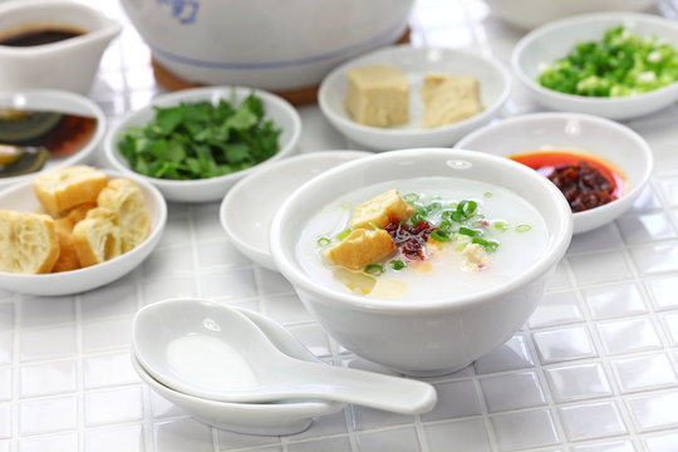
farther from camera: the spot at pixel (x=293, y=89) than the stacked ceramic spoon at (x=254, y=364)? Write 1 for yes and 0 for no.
1
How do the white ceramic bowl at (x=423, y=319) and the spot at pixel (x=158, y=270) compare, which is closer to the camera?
the white ceramic bowl at (x=423, y=319)
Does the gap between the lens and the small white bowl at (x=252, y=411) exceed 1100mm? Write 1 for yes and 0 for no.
0
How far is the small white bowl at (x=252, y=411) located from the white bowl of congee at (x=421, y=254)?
Close to 94mm.
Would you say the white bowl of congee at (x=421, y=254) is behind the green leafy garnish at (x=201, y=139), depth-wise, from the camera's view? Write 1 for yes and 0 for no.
0
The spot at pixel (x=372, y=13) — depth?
Around 827mm.
